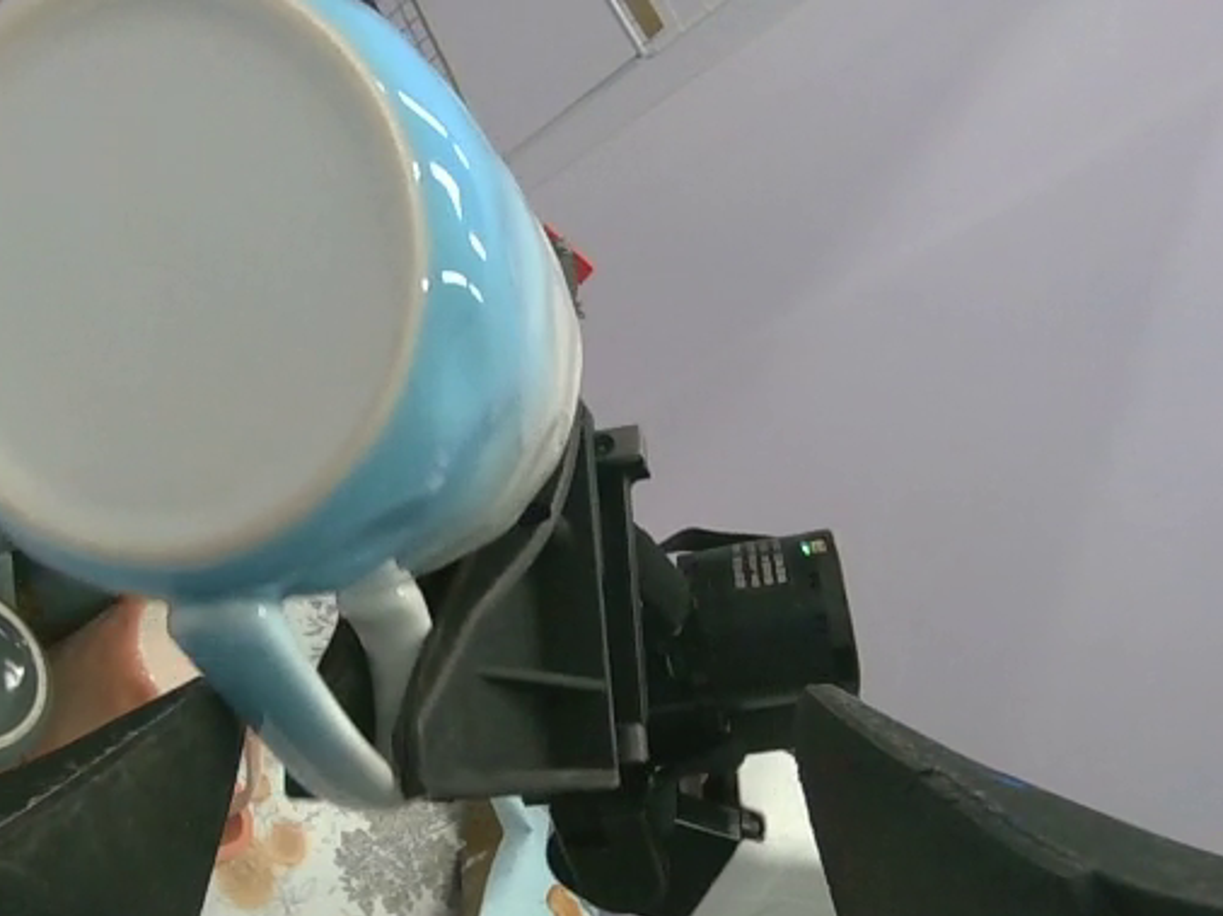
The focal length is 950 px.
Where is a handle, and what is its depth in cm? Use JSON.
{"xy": [245, 646], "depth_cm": 12.7}
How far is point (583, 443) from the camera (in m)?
0.238
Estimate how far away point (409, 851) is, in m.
0.682
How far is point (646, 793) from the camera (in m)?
0.324
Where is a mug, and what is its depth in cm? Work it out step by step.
Location: (230, 320)
Endpoints: (53, 567), (452, 95)
Span in pixels = sqrt((452 - 53)**2 + (567 - 95)**2) = 618 px
Real span ~ 7.7 cm
Depth = focal length * real span / span in pixels = 950 * 7.7 / 618 = 11.8 cm
